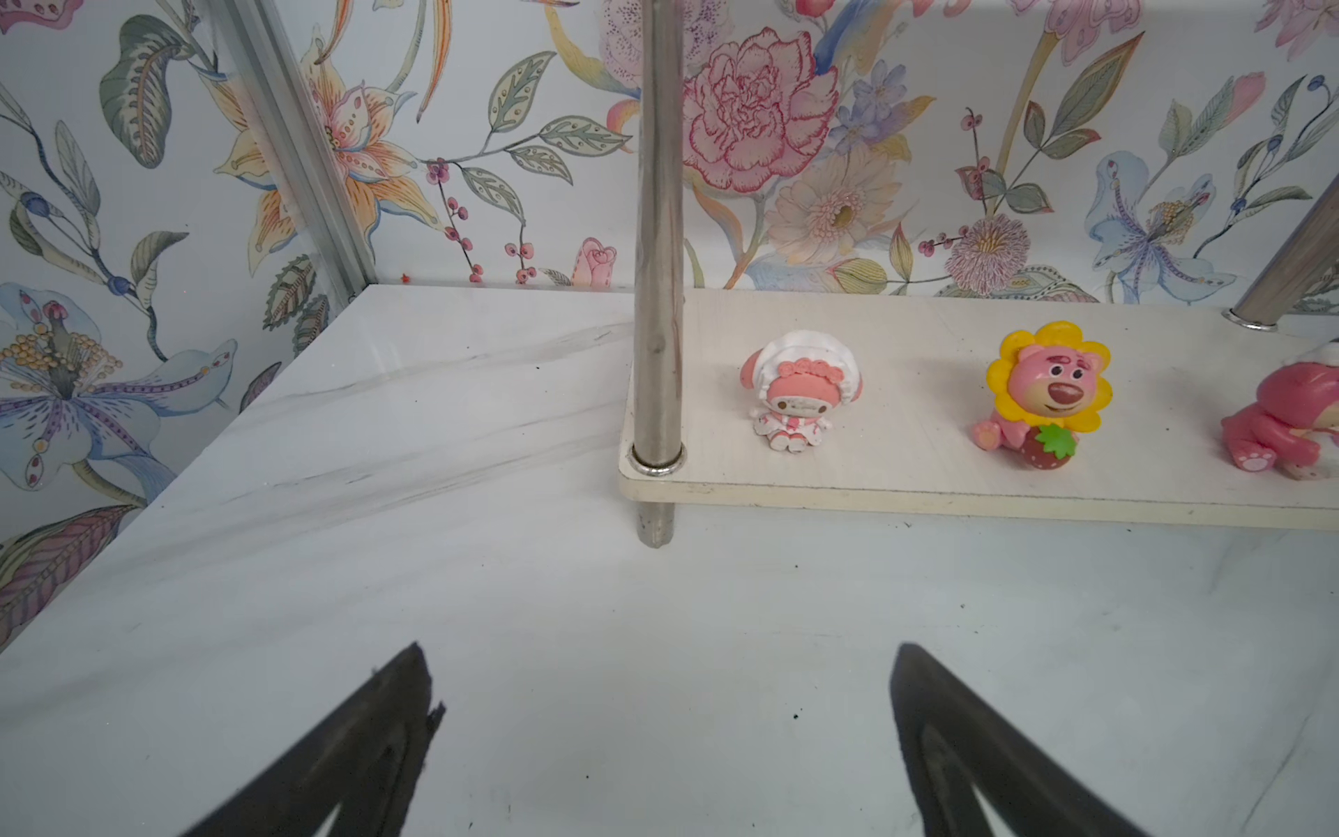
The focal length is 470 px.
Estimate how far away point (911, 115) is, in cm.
46.0
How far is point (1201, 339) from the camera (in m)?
0.34
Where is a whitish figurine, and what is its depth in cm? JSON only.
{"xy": [802, 373], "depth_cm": 22.3}
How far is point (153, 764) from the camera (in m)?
0.20
